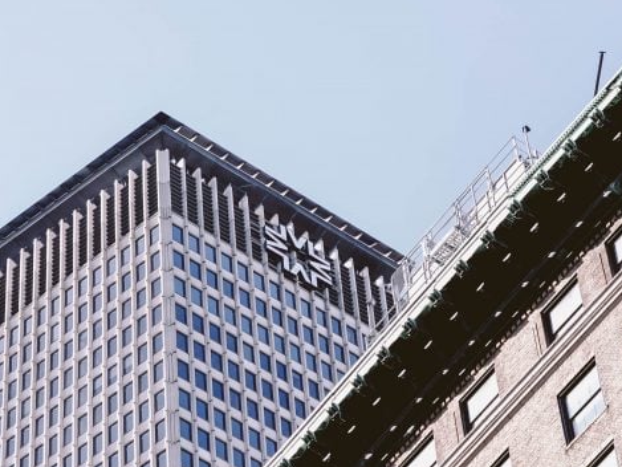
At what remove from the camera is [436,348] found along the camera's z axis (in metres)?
67.8

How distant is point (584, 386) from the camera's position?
60762 millimetres

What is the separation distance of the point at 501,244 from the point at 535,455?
25.4 feet

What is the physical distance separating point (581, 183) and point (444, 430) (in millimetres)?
8780

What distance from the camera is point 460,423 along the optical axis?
65.9 meters

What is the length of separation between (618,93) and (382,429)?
1343 centimetres

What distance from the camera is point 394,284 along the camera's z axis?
7924 cm

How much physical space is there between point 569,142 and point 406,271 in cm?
1261

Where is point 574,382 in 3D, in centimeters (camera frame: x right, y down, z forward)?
(754, 427, 6123)

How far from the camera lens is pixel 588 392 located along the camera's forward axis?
198ft

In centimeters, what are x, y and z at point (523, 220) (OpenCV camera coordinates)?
(651, -39, 6570)

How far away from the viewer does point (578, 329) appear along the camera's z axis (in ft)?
204

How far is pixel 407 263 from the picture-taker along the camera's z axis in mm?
74869

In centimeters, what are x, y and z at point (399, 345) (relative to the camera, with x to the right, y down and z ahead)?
(282, 356, 6785)

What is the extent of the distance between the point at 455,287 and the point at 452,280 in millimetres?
235

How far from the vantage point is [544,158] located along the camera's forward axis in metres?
65.5

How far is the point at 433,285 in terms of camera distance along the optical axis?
66.8m
